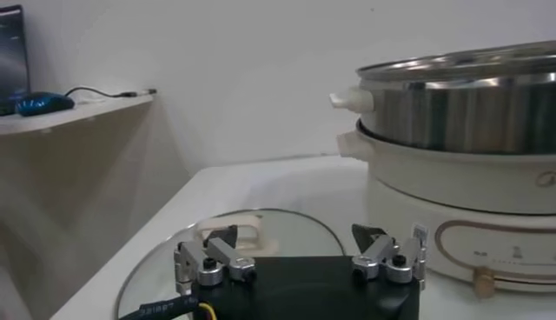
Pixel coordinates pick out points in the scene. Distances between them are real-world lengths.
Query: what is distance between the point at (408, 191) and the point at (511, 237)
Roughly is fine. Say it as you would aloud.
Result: Four inches.
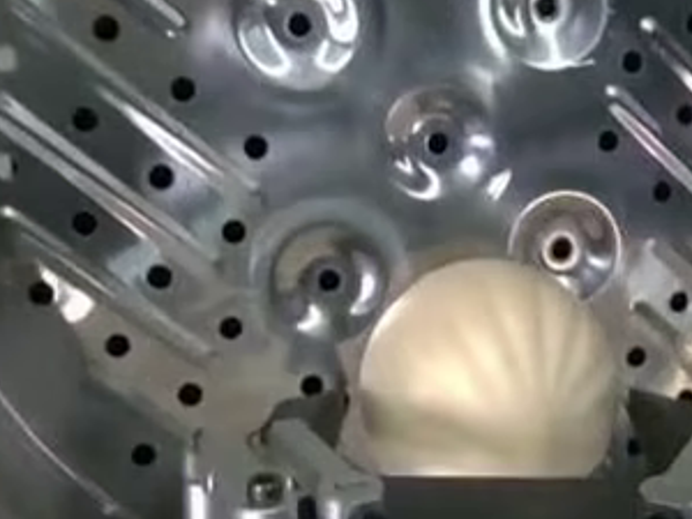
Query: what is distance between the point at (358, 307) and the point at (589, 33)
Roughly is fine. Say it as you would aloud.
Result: Four inches.
